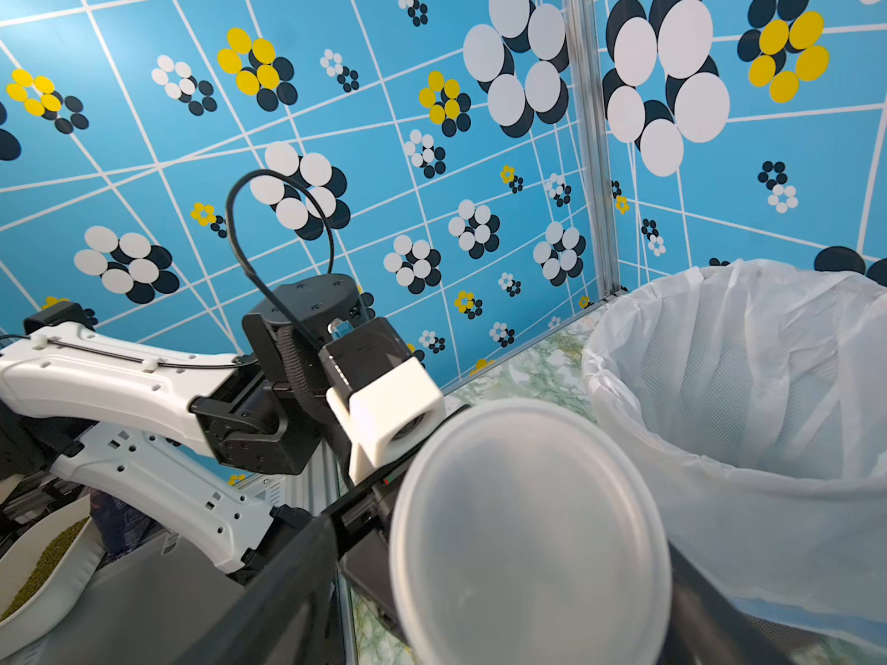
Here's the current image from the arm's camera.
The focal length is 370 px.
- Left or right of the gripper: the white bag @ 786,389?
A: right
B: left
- A: right
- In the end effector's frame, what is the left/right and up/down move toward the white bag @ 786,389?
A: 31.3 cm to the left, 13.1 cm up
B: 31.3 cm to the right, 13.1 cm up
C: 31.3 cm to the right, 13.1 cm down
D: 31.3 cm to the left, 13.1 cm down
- C: 31.3 cm to the right, 13.1 cm down
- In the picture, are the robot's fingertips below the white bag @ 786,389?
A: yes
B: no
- A: yes
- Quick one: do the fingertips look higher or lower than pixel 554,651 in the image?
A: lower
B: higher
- B: higher
